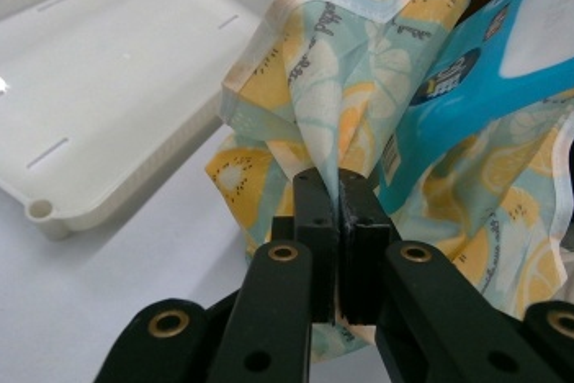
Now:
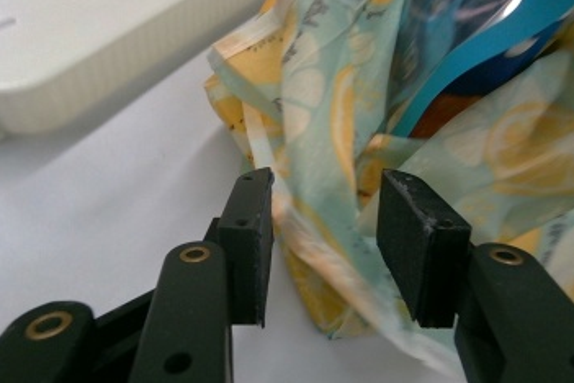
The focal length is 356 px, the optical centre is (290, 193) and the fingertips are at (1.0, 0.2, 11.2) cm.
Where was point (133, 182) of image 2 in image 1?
[158, 259]
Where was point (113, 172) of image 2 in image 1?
[144, 252]
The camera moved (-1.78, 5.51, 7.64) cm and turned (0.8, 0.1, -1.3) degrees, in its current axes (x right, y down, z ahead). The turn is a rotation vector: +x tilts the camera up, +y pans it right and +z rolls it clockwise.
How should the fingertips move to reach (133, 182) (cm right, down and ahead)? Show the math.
Match in image 1: (158, 259)
Lens distortion: small
Without the rotation = (158, 259) rotated by (-0.8, -0.1, 1.3) degrees = (155, 261)
Disparity in y = 261 - 182 = 79 px
Pixels from centre = 261 - 193 = 68 px
Depth = (focal length · move down - pixels from centre · move ahead) / disparity = (356 · 5.51 - 68 · 7.64) / 79 = (1961.56 - 519.52) / 79 = 1442.04 / 79 = 18.3 cm
Right of the camera = (x - centre x) · depth / focal length = (133 - 290) · 18.3 / 356 = -8.1 cm
Down from the camera = (y - centre y) · depth / focal length = (182 - 193) · 18.3 / 356 = -0.6 cm
From the fingertips = (right, down, depth) - fingertips = (-8.1, -0.6, 18.3) - (1.0, 0.2, 11.2) = (-9.1, -0.8, 7.1) cm
Would the fingertips close on that exact spot? no
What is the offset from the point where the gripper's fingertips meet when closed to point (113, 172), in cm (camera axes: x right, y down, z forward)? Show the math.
Match in image 1: (144, 252)
Lens distortion: small
Without the rotation = (144, 252) rotated by (-0.8, -0.1, 1.3) degrees = (142, 254)
Disparity in y = 254 - 172 = 82 px
Pixels from centre = 254 - 193 = 61 px
Depth = (focal length · move down - pixels from centre · move ahead) / disparity = (356 · 5.51 - 61 · 7.64) / 82 = (1961.56 - 466.04) / 82 = 1495.52 / 82 = 18.2 cm
Right of the camera = (x - centre x) · depth / focal length = (113 - 290) · 18.2 / 356 = -9.0 cm
Down from the camera = (y - centre y) · depth / focal length = (172 - 193) · 18.2 / 356 = -1.1 cm
From the fingertips = (right, down, depth) - fingertips = (-9.0, -1.1, 18.2) - (1.0, 0.2, 11.2) = (-10.0, -1.3, 7.0) cm
Would the fingertips close on that exact spot? no
